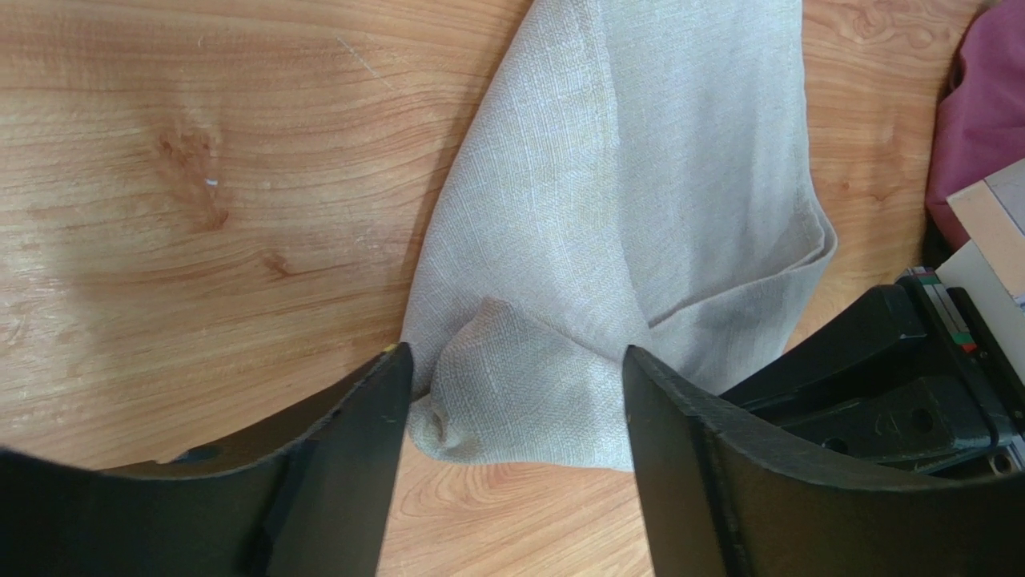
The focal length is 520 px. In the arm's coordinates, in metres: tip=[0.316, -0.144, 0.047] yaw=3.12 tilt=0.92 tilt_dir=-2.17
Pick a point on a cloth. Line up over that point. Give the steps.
Cloth: at (631, 231)
Going straight down, the gripper lands at: (484, 346)
Offset right in the image: about 0.083 m
Offset up in the image: about 0.035 m
Image right, in the arm's axes = (cos(yaw), sin(yaw)) = (cos(3.12), sin(3.12)) = (-1.000, 0.022)
Image up, in the arm's axes = (-sin(yaw), cos(yaw)) = (-0.022, -1.000)
Move = offset right * image right + offset up * image up = 0.083 * (-1.000, 0.022) + 0.035 * (-0.022, -1.000) = (-0.084, -0.033) m
Target = tip + move = (0.316, -0.144) + (-0.084, -0.033) = (0.232, -0.177) m
Distance to move = sqrt((-0.084)^2 + (-0.033)^2) = 0.090 m
Already lined up (within 0.02 m)? 0.090 >= 0.02, so no
